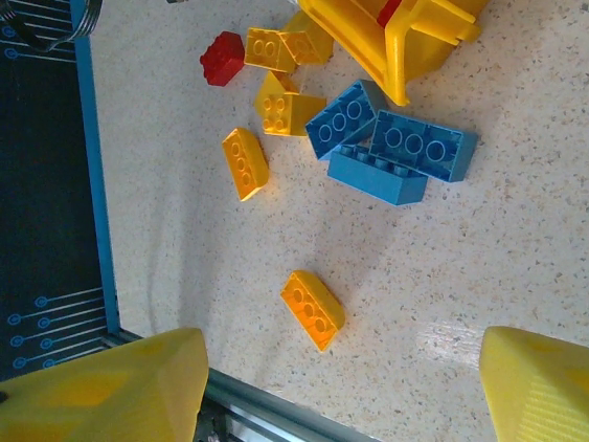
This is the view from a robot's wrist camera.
In the depth comparison of the blue legos seen at (x=398, y=149) and the metal rail seen at (x=261, y=412), the closer one is the blue legos.
Of the orange lego seen at (x=311, y=309) and the yellow container seen at (x=420, y=14), the more distant from the viewpoint is the orange lego.
The longest measurement of the orange lego seen at (x=311, y=309) is around 6.3 cm.
